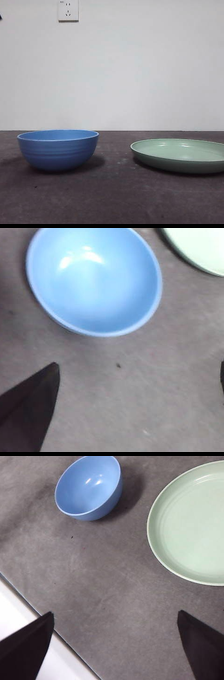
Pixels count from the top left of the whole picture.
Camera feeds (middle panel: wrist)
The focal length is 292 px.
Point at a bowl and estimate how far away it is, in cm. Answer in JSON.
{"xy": [94, 273], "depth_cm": 34.0}
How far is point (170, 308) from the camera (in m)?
0.378
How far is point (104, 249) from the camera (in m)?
0.343
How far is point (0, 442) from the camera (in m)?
0.080
